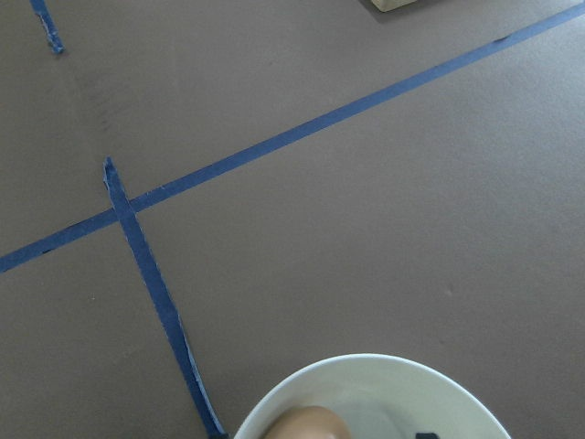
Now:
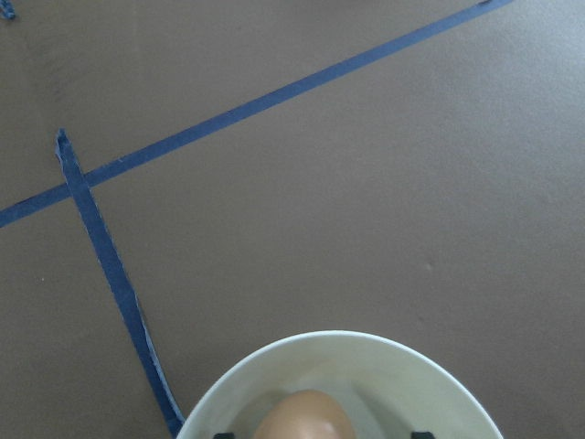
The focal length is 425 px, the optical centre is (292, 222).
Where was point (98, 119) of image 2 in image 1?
[141, 149]
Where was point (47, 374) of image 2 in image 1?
[98, 387]
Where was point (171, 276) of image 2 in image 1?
[211, 297]
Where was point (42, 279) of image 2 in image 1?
[93, 298]
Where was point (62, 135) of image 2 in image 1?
[109, 164]
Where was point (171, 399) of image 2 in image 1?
[212, 412]
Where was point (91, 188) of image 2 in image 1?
[137, 214]
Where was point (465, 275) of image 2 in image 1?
[483, 301]
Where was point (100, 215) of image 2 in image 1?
[144, 239]
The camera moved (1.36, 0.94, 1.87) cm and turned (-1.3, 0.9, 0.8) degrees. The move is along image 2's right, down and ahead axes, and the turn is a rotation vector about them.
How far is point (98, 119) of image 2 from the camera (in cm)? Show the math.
Match in image 1: (141, 149)
Lens distortion: small
Without the rotation = (141, 149) rotated by (1.3, -0.9, -0.8) degrees = (132, 141)
Disparity in x = 132 - 98 = 34 px
Pixels from centre = 132 - 292 = -160 px
Depth = (focal length × move right - pixels from centre × move ahead) / disparity = (425 × 1.36 - (-160) × 1.87) / 34 = (578 - (-299.2)) / 34 = 877.2 / 34 = 25.8 cm
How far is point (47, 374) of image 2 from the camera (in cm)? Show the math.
Match in image 1: (98, 387)
Lens distortion: small
Without the rotation = (98, 387) rotated by (1.3, -0.9, -0.8) degrees = (94, 380)
Disparity in x = 94 - 47 = 47 px
Pixels from centre = 94 - 292 = -198 px
Depth = (focal length × move right - pixels from centre × move ahead) / disparity = (425 × 1.36 - (-198) × 1.87) / 47 = (578 - (-370.26)) / 47 = 948.26 / 47 = 20.2 cm
